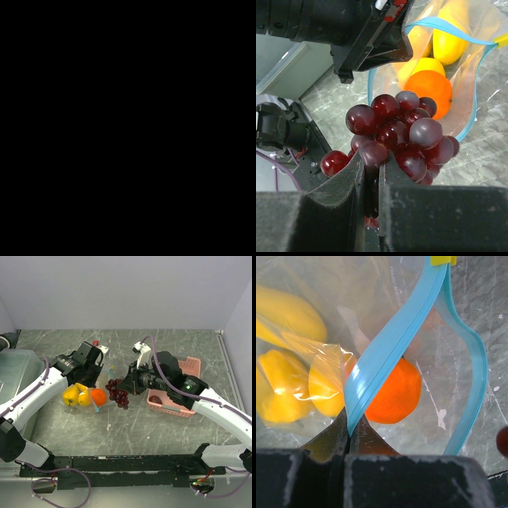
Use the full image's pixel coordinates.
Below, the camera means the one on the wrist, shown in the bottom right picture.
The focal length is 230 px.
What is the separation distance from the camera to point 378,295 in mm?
283

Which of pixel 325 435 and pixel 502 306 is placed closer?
pixel 325 435

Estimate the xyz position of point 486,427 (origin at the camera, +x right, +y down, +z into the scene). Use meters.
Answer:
(0.150, 0.065, 0.337)

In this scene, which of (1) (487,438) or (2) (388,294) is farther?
(1) (487,438)

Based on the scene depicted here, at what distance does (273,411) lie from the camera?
0.261m

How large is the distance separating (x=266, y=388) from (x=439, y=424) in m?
0.240

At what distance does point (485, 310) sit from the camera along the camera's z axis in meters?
0.291

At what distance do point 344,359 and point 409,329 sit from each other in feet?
0.610

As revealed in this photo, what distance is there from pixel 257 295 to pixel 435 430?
0.299 metres

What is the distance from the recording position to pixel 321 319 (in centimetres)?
28.9

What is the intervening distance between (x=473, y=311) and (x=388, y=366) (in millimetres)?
241

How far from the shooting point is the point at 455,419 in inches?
13.11

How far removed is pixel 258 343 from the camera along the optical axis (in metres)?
0.288

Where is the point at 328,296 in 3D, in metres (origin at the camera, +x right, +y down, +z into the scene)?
(-0.068, -0.109, 0.282)

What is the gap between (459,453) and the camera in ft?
1.147

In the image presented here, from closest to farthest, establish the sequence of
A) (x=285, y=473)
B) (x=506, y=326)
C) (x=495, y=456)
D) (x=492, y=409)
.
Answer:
1. (x=285, y=473)
2. (x=506, y=326)
3. (x=492, y=409)
4. (x=495, y=456)

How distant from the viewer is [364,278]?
0.277 meters
